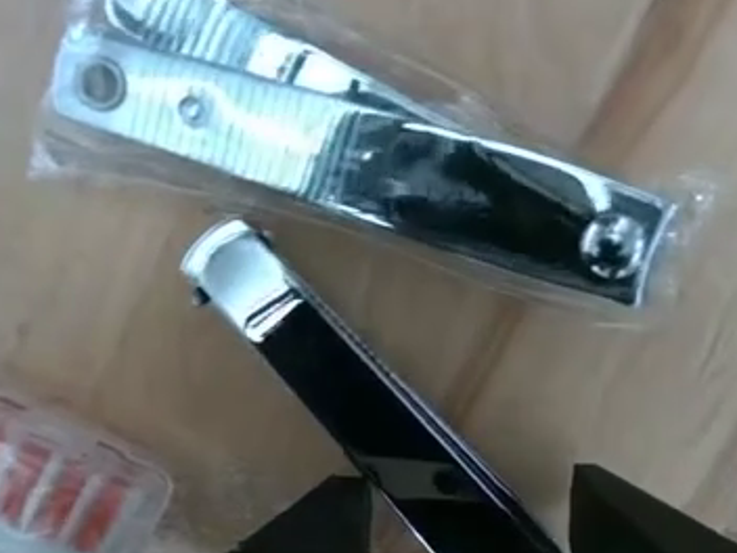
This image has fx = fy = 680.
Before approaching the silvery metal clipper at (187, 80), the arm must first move 0.035 m to the left and 0.060 m up.
